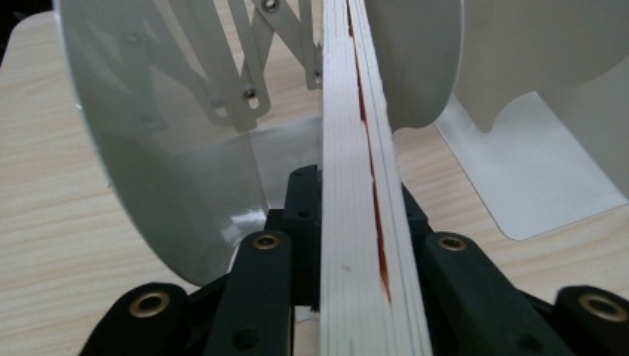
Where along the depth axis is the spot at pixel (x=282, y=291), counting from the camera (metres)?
Close to 0.06m.
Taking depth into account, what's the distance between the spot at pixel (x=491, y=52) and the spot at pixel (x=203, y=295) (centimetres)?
My estimate is 19cm.
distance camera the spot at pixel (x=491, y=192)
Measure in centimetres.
21cm, roughly.
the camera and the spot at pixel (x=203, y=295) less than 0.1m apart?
yes
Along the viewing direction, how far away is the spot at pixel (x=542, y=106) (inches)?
The spot at pixel (x=542, y=106) sits about 9in away.
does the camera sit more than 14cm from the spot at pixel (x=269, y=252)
no
